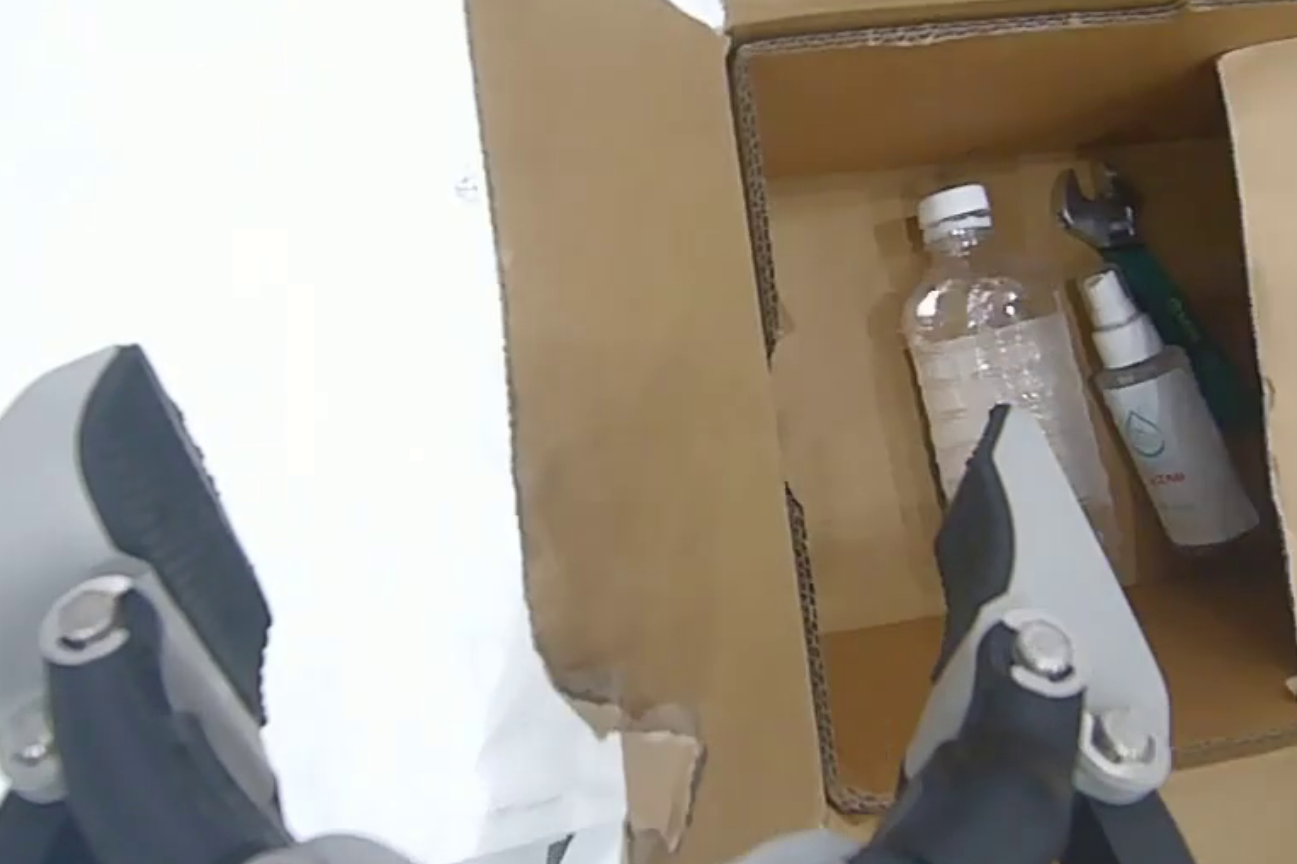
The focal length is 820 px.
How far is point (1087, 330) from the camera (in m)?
0.395
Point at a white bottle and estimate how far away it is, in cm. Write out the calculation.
Location: (1146, 381)
Edge pixels: (1093, 273), (1223, 543)
Size in pixels = √((1223 - 1093)² + (543 - 273)²) = 300 px
True size ≈ 13.5 cm
Depth = focal length · true size / size in pixels = 820 · 13.5 / 300 = 36.9 cm
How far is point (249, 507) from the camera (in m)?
0.384
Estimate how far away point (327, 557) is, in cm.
38.5
